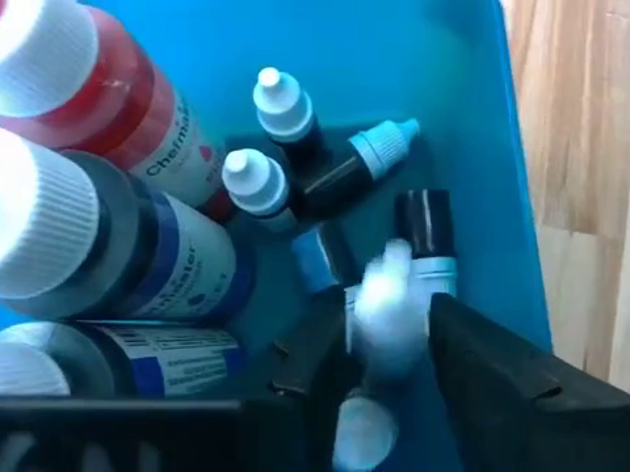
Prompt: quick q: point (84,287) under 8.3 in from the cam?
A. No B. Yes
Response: B.

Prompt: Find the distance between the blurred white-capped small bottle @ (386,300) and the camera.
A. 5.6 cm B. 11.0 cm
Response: B.

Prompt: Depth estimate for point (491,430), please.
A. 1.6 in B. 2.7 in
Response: B.

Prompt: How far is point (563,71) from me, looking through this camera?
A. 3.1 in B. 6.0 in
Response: B.

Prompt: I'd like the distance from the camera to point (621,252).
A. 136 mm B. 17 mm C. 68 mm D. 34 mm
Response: A.

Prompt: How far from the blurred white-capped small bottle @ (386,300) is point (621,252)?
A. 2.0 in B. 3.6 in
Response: B.

